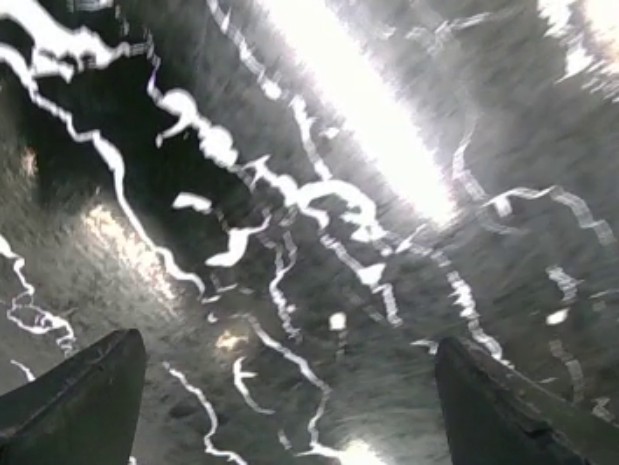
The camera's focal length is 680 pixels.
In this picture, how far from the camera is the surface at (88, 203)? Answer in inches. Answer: 8.0 inches
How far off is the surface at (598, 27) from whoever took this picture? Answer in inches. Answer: 8.9 inches
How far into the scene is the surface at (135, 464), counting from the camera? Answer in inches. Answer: 9.5 inches
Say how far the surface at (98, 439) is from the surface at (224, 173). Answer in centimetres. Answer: 11.1 centimetres
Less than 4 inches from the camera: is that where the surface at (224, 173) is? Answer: no
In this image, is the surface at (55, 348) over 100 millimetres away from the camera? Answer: yes
